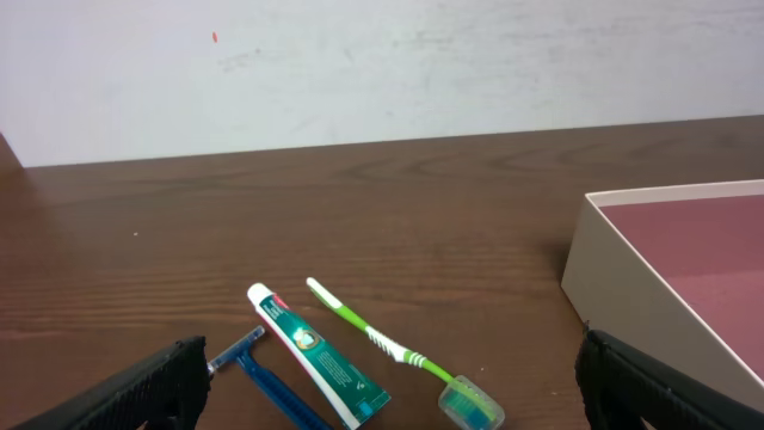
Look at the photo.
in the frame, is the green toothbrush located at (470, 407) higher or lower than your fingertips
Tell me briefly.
The green toothbrush located at (470, 407) is lower in the frame.
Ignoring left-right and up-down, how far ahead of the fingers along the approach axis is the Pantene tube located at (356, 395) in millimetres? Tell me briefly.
Estimated 103 millimeters.
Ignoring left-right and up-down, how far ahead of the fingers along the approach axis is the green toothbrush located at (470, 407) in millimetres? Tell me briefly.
Estimated 89 millimeters.
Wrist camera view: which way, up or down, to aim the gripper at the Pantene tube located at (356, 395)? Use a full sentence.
Shift down, then it points at the Pantene tube located at (356, 395).
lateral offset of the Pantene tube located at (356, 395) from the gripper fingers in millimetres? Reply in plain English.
17 millimeters left to line up with the Pantene tube located at (356, 395).
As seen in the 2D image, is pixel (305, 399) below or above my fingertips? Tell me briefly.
Pixel (305, 399) appears below the fingertips in the 2D image.
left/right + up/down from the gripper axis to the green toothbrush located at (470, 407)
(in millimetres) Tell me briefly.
Go 54 millimeters right and 137 millimeters down.
